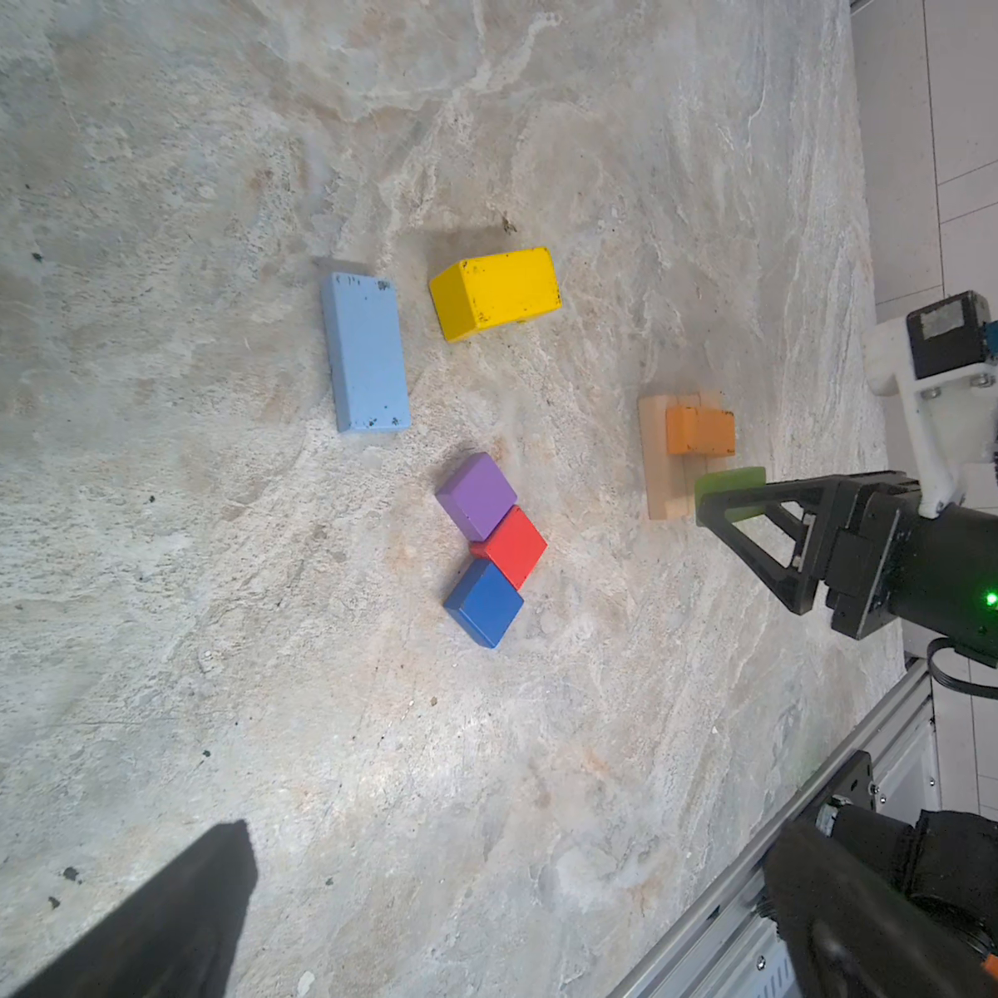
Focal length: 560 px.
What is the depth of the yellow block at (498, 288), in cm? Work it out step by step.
Actual span ~ 6.3 cm
Edges: (436, 308), (554, 271)
Span in the image = sqrt((554 - 436)**2 + (308 - 271)**2) = 124 px
Depth = focal length * actual span / span in the image = 560 * 6.3 / 124 = 28.5 cm
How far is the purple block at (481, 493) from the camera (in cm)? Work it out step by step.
Actual span ~ 3.2 cm
Edges: (454, 521), (502, 474)
Span in the image = sqrt((502 - 454)**2 + (521 - 474)**2) = 67 px
Depth = focal length * actual span / span in the image = 560 * 3.2 / 67 = 26.7 cm
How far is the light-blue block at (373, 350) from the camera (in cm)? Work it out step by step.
Actual span ~ 3.1 cm
Edges: (329, 356), (402, 347)
Span in the image = sqrt((402 - 329)**2 + (356 - 347)**2) = 74 px
Depth = focal length * actual span / span in the image = 560 * 3.1 / 74 = 23.5 cm
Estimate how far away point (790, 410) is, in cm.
49.6
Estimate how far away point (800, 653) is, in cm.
50.4
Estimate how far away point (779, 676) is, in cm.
48.0
